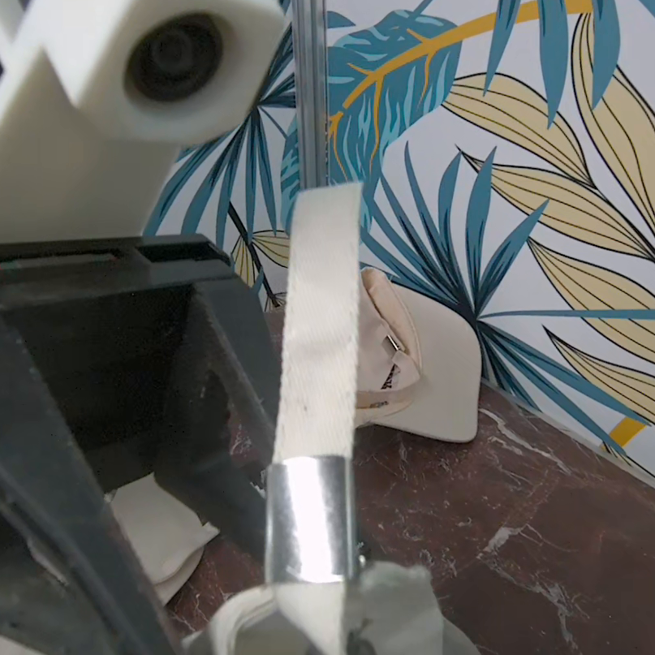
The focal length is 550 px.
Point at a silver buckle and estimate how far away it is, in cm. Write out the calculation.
Location: (309, 520)
Opposite edges: (267, 520), (354, 518)
Span in the image = sqrt((354 - 267)^2 + (520 - 518)^2) = 87 px
True span ≈ 1.5 cm
Depth = focal length * true span / span in the image = 550 * 1.5 / 87 = 9.5 cm
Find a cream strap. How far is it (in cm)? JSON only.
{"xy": [325, 317], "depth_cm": 10.5}
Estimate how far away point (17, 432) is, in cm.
10.1
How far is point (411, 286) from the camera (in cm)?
76.0
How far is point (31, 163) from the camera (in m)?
0.120
